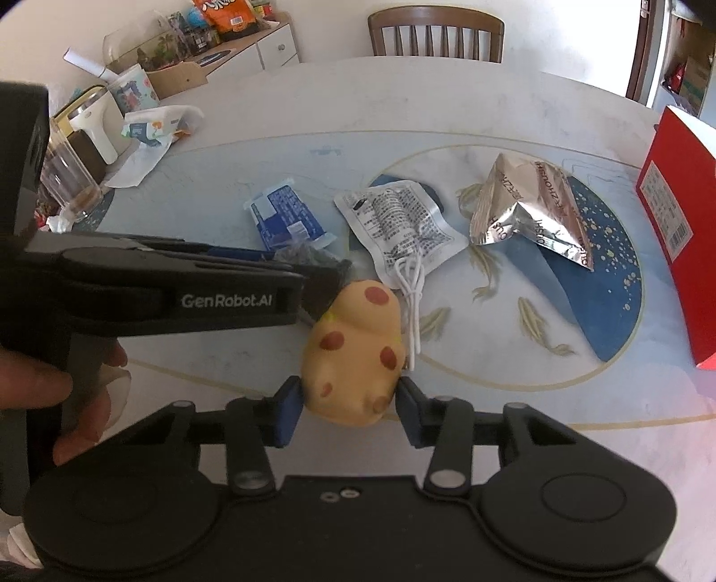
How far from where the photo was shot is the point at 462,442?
0.068 meters

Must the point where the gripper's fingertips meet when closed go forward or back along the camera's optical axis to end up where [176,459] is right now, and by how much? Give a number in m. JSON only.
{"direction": "back", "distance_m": 0.076}

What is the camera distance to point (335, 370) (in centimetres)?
11.6

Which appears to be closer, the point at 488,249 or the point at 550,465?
the point at 550,465

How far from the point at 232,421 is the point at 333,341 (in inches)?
2.20

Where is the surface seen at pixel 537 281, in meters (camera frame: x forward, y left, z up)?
(0.159, -0.116, 0.011)

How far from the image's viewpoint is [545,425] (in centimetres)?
6.9

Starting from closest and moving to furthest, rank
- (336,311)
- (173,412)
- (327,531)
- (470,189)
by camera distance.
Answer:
1. (327,531)
2. (173,412)
3. (336,311)
4. (470,189)

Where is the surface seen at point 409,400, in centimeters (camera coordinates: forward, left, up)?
(10.3, -2.0, -3.8)

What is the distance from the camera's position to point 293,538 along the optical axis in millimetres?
37

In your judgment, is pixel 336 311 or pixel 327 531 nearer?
pixel 327 531

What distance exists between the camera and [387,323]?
12.7 centimetres

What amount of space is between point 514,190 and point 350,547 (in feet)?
0.609

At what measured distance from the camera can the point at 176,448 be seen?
5.8 cm

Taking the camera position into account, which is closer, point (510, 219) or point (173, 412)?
point (173, 412)

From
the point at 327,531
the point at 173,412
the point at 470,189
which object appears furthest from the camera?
the point at 470,189

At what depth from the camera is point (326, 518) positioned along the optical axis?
0.043m

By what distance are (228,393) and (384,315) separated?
11.2 cm

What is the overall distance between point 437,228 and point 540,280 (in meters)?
0.078

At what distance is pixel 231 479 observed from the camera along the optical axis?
0.051 m

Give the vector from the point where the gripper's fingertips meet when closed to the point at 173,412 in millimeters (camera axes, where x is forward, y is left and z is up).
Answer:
(-55, 61, -1)

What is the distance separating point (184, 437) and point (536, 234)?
0.202 m

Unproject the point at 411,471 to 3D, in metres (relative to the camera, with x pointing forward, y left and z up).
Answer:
(0.133, -0.030, -0.093)

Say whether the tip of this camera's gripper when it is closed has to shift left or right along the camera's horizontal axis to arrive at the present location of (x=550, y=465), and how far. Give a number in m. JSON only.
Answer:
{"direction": "right", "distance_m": 0.046}

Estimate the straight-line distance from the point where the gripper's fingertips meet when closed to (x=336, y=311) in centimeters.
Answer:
3.2

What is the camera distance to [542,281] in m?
0.159

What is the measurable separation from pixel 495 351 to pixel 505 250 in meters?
0.070
